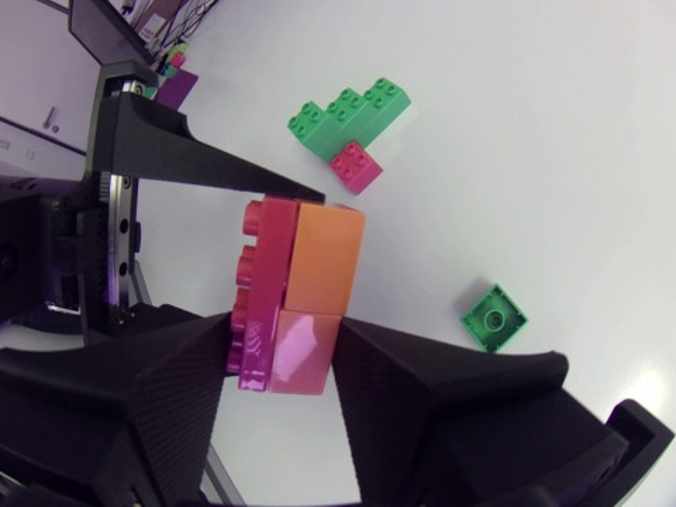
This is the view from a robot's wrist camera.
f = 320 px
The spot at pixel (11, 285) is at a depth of 7.0 centimeters.
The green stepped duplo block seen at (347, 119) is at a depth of 24.5 centimeters.
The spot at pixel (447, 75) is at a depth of 24.5 centimeters.
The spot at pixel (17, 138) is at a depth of 141.8 centimeters.
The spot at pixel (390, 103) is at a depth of 25.0 centimeters.
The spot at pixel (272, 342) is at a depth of 9.3 centimeters.
